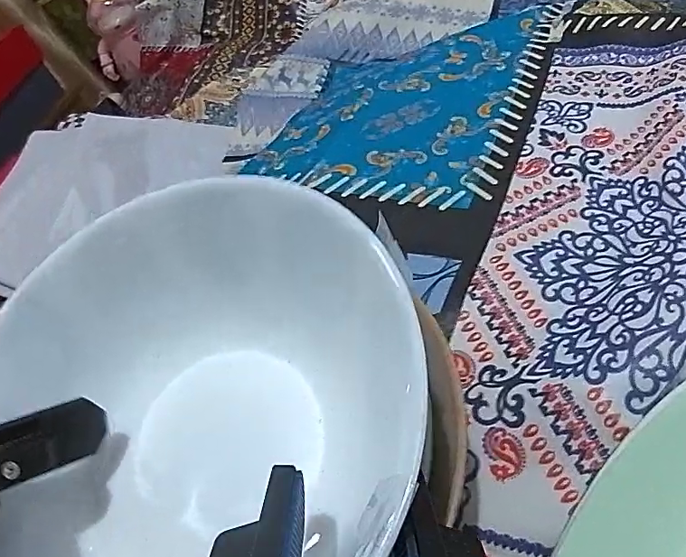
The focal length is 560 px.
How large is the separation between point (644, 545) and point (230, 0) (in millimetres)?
933

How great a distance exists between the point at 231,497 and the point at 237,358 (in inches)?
1.66

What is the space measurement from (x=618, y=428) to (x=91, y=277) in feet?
0.56

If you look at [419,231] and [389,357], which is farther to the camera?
[419,231]

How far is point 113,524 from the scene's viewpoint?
145 mm

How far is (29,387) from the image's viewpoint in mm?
153

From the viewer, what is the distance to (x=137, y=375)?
0.17 metres

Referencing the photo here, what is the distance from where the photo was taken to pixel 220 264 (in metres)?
0.16

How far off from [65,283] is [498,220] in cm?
16.8

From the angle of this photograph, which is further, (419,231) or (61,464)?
(419,231)

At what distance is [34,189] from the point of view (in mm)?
659

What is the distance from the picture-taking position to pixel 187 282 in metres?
0.17

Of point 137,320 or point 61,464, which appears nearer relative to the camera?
point 61,464

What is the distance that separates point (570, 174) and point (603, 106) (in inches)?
2.15

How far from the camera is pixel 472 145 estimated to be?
0.26m

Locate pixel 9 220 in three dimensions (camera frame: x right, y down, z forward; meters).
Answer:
(-0.435, -0.089, 0.640)

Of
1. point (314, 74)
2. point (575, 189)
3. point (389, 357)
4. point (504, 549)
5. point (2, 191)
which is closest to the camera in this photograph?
point (389, 357)

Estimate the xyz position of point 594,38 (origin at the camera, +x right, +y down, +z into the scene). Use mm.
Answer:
(147, -147, 287)

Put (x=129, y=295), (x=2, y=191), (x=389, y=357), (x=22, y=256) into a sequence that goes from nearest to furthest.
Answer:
1. (x=389, y=357)
2. (x=129, y=295)
3. (x=22, y=256)
4. (x=2, y=191)

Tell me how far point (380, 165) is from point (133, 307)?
15.1 cm

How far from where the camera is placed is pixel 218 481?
5.66 inches

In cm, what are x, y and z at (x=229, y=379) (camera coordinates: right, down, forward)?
(-3.4, 2.9, 16.1)

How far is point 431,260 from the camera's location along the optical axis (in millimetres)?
226
